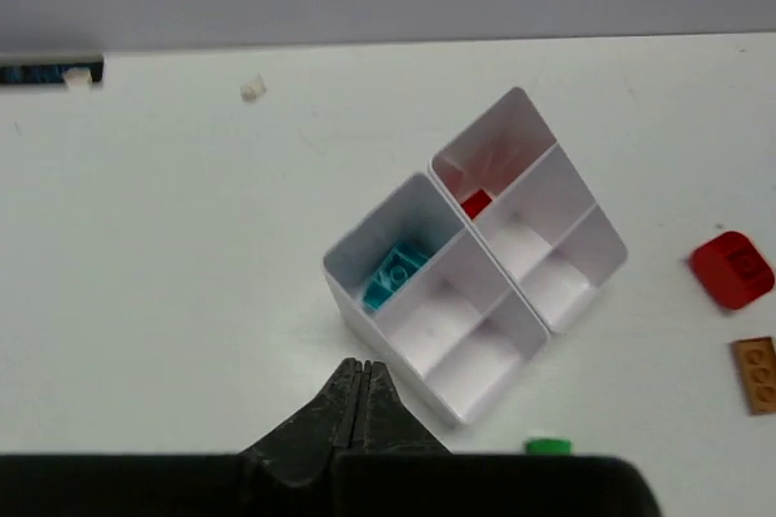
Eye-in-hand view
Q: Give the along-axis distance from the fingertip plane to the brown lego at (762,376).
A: About 15.5 centimetres along the axis.
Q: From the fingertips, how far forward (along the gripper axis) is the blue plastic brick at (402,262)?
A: Roughly 20.6 centimetres ahead of the tips.
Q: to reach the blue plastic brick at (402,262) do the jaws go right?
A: yes
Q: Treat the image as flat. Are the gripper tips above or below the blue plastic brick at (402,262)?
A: In the image, the gripper tips are below the blue plastic brick at (402,262).
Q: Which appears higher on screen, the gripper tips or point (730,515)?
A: In the photo, the gripper tips appear higher than point (730,515).
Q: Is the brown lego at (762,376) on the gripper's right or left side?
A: Right!
